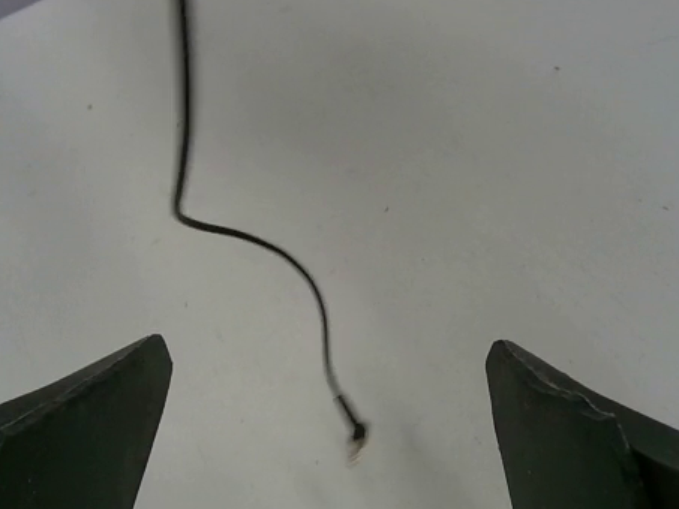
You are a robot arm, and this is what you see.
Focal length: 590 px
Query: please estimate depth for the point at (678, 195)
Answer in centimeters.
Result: 36.5cm
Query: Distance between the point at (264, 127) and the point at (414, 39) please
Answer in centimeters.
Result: 15.4cm
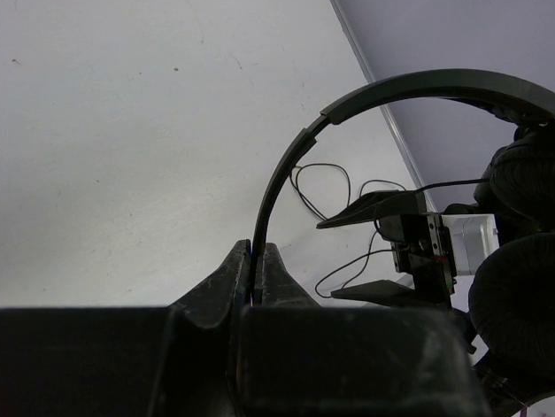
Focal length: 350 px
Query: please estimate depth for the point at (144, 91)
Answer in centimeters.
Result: 50.6cm
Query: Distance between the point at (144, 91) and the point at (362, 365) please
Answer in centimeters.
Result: 54.9cm
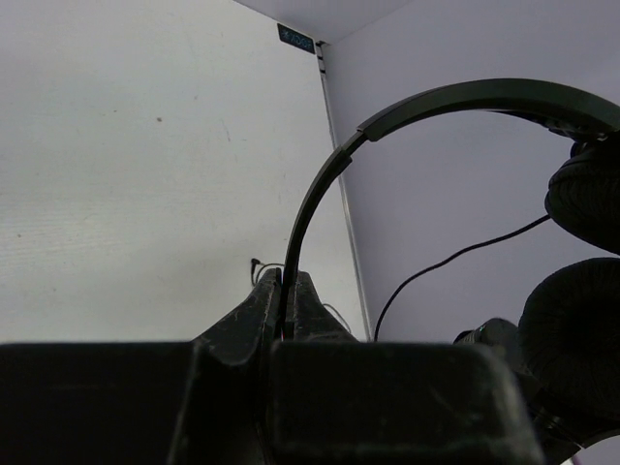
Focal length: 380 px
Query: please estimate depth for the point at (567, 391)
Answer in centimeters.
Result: 15.3cm
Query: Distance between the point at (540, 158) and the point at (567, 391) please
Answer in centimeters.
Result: 58.6cm
